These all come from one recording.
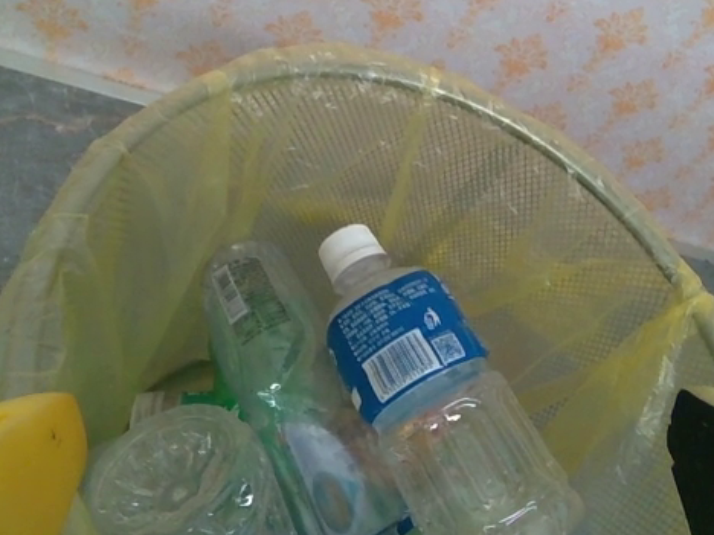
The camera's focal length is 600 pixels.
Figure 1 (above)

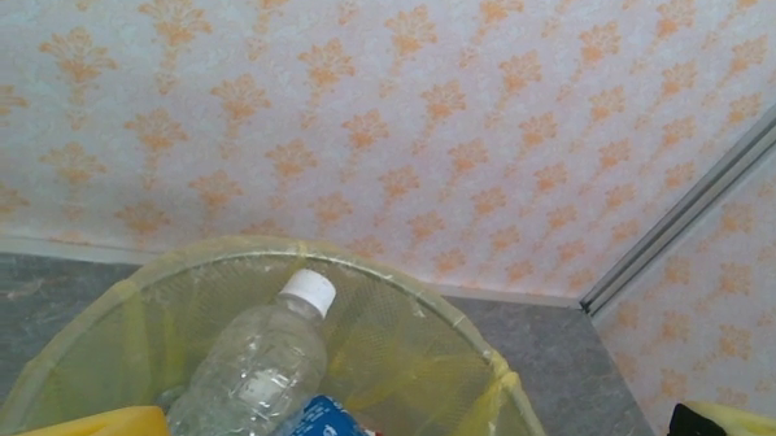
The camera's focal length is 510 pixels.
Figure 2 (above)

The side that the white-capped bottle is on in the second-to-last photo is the right.
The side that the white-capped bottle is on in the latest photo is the left.
